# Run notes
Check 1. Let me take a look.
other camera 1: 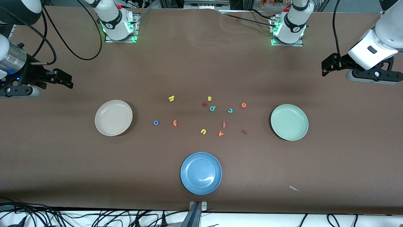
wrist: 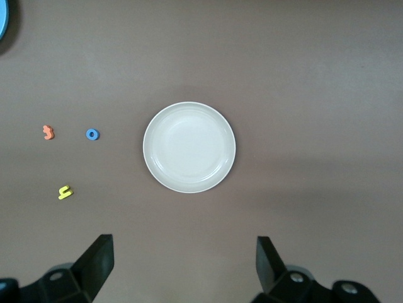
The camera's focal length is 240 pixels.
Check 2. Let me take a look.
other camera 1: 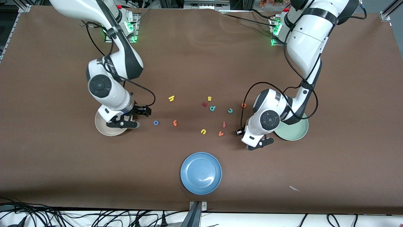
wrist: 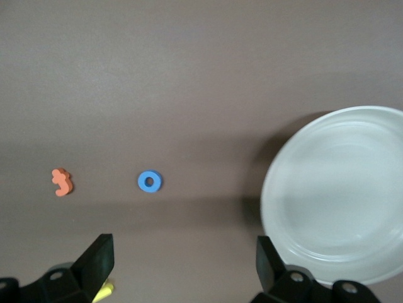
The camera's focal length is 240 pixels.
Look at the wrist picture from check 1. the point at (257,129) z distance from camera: 53.5 centimeters
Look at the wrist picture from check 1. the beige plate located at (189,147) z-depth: 54.2 centimeters
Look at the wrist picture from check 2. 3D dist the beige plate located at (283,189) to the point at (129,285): 22.3 centimeters
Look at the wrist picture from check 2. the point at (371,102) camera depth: 25.7 centimeters
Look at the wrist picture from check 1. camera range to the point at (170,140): 53.8 centimeters
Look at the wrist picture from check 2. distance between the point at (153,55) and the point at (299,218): 23.9 centimeters
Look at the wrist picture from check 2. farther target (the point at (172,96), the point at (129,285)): the point at (129,285)
